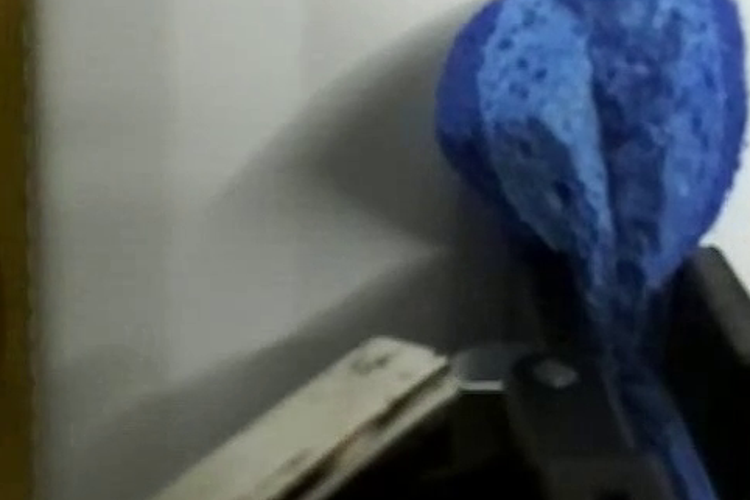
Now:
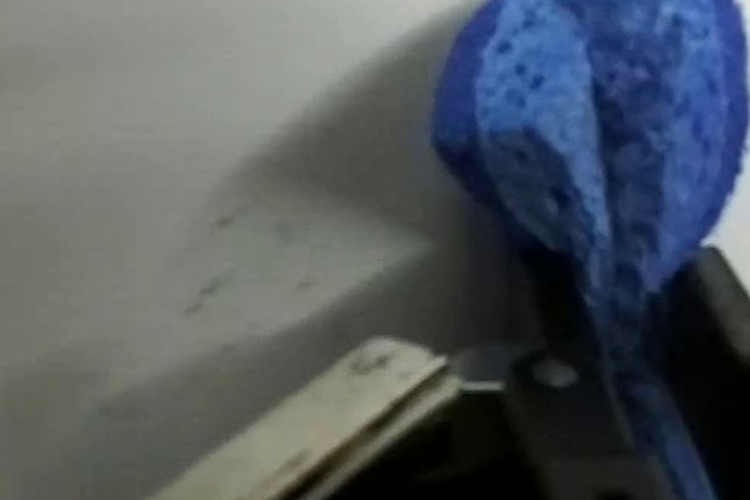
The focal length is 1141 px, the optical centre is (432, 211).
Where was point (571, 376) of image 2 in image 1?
on the gripper
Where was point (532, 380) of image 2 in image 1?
on the gripper
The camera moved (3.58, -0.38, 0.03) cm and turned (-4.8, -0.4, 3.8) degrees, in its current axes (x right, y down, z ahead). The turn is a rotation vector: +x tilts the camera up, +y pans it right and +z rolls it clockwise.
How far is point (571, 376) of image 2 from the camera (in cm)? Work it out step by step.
Same point in image 1: it moves with the camera, so can't triangulate
Depth by eye: about 12.5 cm
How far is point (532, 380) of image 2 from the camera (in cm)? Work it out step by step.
Same point in image 1: it moves with the camera, so can't triangulate
Depth by eye: about 12.4 cm
